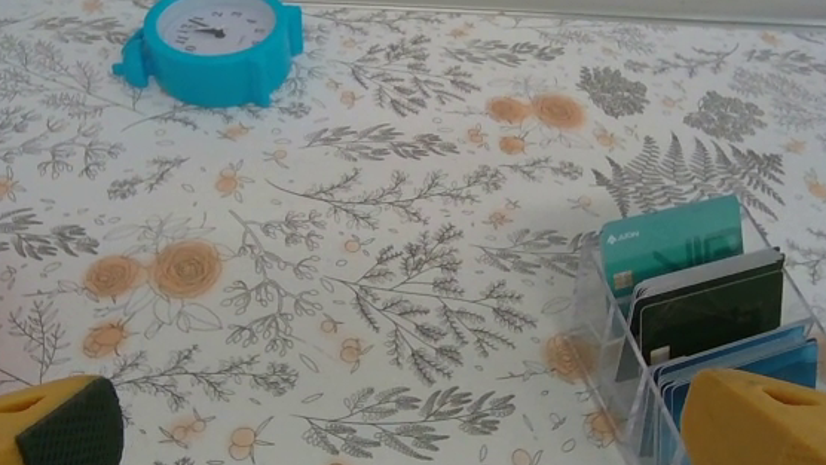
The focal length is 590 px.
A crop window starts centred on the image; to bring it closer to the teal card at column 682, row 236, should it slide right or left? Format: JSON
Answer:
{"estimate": "right"}
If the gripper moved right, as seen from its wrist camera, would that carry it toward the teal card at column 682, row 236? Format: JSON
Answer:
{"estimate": "yes"}
